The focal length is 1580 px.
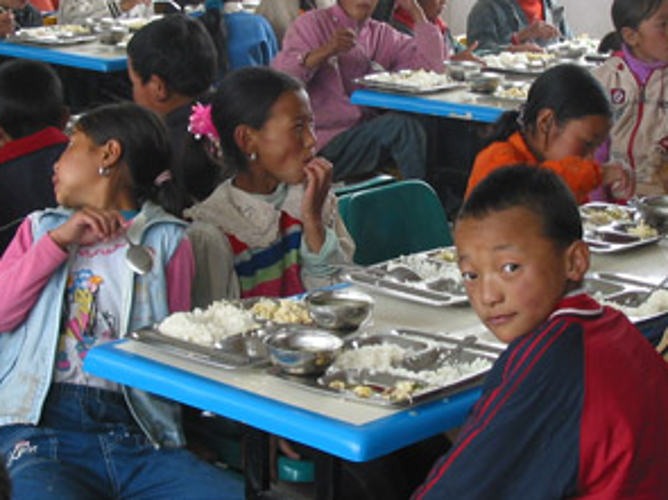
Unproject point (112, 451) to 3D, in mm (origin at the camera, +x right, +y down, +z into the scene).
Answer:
(-422, 383, 3060)

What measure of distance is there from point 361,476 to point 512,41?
13.6ft

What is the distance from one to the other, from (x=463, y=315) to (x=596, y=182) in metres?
1.08

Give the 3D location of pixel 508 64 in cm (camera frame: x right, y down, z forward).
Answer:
(73, -77, 651)

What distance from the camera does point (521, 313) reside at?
8.11 ft

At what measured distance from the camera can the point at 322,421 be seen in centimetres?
252

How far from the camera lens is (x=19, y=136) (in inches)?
163

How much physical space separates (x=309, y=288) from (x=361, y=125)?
2657 mm

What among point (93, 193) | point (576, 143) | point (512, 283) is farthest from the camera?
point (576, 143)

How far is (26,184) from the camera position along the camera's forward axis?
13.0ft

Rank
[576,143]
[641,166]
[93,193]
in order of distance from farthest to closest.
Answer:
[641,166]
[576,143]
[93,193]

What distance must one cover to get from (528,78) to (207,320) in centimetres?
365

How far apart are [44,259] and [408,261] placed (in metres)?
0.93

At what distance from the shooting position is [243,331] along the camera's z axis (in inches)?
114

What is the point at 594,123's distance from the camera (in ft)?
12.9

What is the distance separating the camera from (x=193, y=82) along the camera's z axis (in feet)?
14.8

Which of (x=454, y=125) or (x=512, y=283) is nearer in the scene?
(x=512, y=283)

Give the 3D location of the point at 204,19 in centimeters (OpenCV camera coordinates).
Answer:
(-54, -97, 658)

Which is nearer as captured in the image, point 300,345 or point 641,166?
point 300,345

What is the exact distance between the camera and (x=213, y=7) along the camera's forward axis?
6.59 metres

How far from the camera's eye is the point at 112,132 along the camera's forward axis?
3.13 m

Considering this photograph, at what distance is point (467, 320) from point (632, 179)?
166 centimetres
